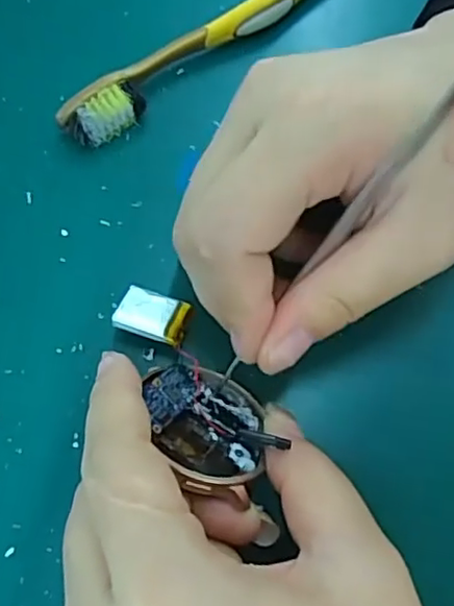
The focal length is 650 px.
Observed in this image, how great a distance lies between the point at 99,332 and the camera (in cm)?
21.5

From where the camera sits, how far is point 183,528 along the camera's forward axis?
0.451ft

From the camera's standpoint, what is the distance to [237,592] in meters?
0.129

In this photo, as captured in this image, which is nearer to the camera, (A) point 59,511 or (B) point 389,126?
(B) point 389,126

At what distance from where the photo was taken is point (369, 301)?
7.17 inches

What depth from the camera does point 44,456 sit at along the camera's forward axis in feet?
0.657

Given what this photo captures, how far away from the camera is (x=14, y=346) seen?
0.212m

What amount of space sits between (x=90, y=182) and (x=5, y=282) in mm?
48

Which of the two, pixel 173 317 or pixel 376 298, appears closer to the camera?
pixel 376 298

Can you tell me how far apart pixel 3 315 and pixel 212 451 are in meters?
0.086

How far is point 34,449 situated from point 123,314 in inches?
2.02

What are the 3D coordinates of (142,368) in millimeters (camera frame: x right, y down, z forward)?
(-28, 22, 211)

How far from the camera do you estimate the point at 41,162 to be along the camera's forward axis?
0.237 m

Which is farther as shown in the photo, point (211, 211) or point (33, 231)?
point (33, 231)

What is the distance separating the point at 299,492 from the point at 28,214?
0.445 ft

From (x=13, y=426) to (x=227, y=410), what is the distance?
6.9 centimetres

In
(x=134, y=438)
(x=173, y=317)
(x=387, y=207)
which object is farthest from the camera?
(x=173, y=317)

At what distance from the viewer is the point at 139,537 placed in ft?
0.435

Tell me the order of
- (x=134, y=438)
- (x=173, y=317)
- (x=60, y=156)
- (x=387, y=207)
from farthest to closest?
(x=60, y=156) → (x=173, y=317) → (x=387, y=207) → (x=134, y=438)

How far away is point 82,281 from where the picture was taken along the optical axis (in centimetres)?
22.1

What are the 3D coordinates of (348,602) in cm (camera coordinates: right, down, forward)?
(2.6, 6.4, 13.9)

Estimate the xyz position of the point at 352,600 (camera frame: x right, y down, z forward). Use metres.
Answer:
(0.027, 0.064, 0.140)

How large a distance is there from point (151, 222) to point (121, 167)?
0.084 ft
